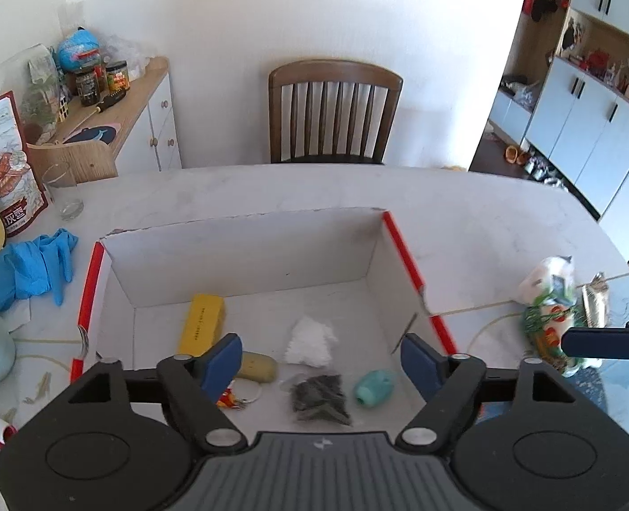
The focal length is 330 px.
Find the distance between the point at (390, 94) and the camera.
Depth: 102.9 cm.
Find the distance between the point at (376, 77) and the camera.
Depth: 98.6 cm.
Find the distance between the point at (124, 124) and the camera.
Depth: 59.8 cm.
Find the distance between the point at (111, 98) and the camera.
Depth: 65.2 cm.
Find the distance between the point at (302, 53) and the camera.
Depth: 97.4 cm.
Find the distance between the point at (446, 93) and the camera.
Depth: 116.4 cm.
